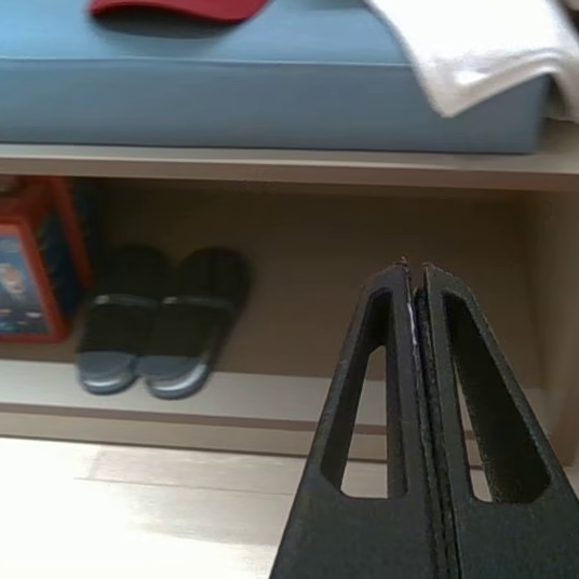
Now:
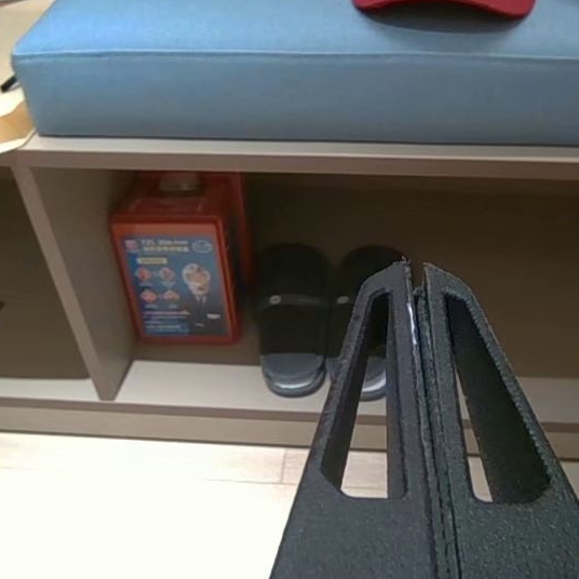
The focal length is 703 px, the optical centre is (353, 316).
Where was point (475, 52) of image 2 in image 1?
[187, 56]
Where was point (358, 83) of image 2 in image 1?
[81, 87]
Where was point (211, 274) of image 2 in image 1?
[23, 274]
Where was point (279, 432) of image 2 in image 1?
[93, 429]
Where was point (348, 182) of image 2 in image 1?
[214, 184]
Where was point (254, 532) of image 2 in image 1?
[52, 526]
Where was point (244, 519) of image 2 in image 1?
[46, 513]
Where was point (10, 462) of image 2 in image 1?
out of view
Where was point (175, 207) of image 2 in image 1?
out of view
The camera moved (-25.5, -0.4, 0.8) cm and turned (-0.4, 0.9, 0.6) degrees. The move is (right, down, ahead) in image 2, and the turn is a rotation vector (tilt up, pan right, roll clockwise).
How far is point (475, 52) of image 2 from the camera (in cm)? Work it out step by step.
Same point in image 1: (187, 56)
Lens distortion: small
With the camera's turn undone = (187, 56) rotated by (0.4, -0.9, -0.6) degrees = (172, 51)
Shift in x = 172 − 475 = -303 px
Pixels from centre = 172 − 353 = -181 px
Depth = (focal length × move right − pixels from centre × move ahead) ÷ shift = (703 × (-25.5) − (-181) × 0.8) ÷ (-303) = (-17926.5 − (-144.8)) ÷ (-303) = -17781.7 ÷ (-303) = 58.7 cm
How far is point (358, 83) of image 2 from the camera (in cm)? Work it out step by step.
Same point in image 1: (81, 87)
Lens distortion: small
With the camera's turn undone = (81, 87) rotated by (0.4, -0.9, -0.6) degrees = (65, 83)
Shift in x = 65 − 358 = -293 px
Pixels from centre = 65 − 353 = -288 px
Depth = (focal length × move right − pixels from centre × move ahead) ÷ shift = (703 × (-25.5) − (-288) × 0.8) ÷ (-293) = (-17926.5 − (-230.4)) ÷ (-293) = -17696.1 ÷ (-293) = 60.4 cm
